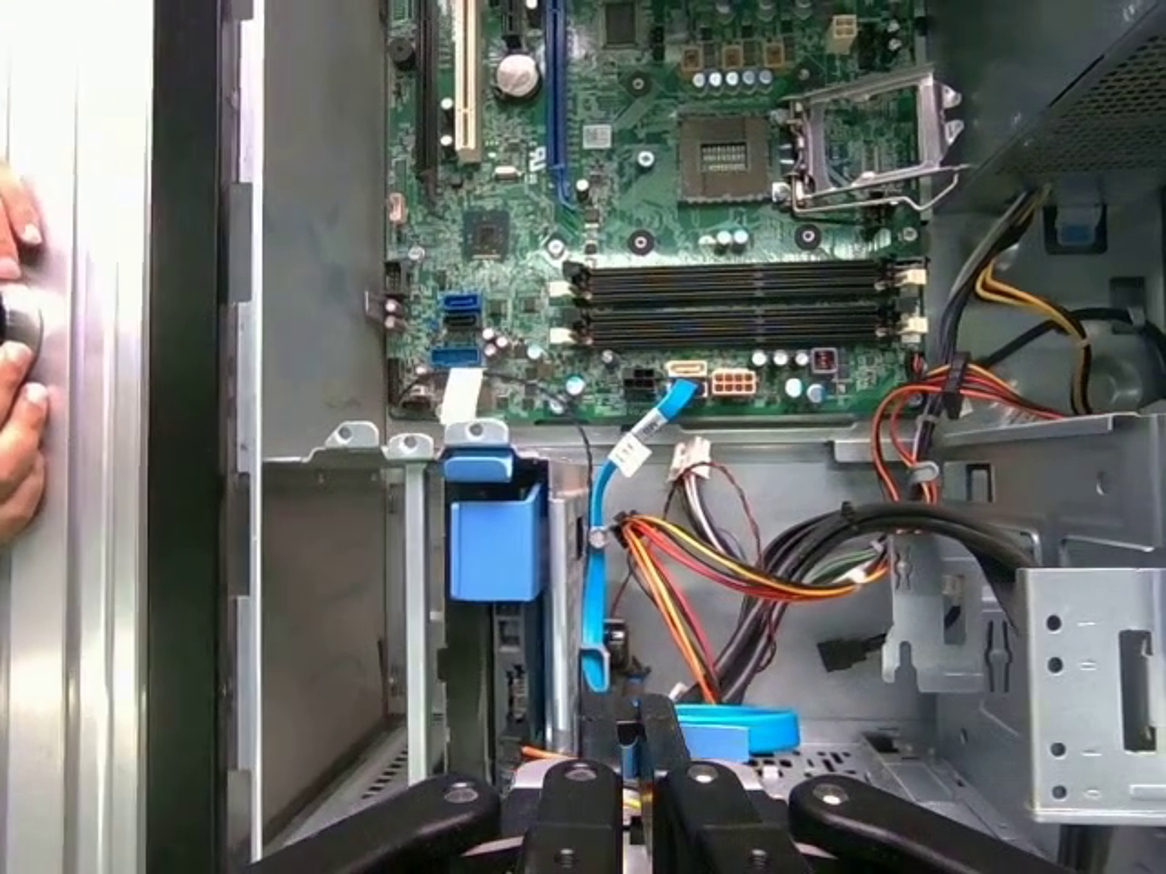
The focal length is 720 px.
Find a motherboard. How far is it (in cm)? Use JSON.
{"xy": [649, 192], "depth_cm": 33.0}
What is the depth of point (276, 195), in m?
0.249
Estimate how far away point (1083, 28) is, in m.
0.213
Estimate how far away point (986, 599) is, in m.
0.275
